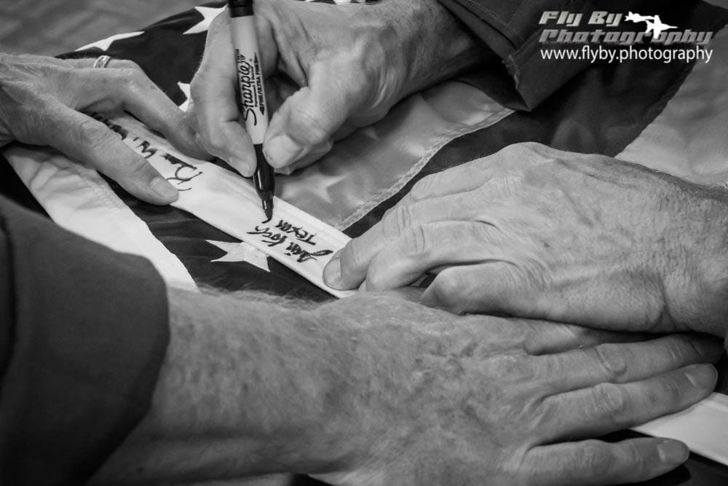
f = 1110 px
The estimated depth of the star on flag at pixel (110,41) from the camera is 0.888 metres.
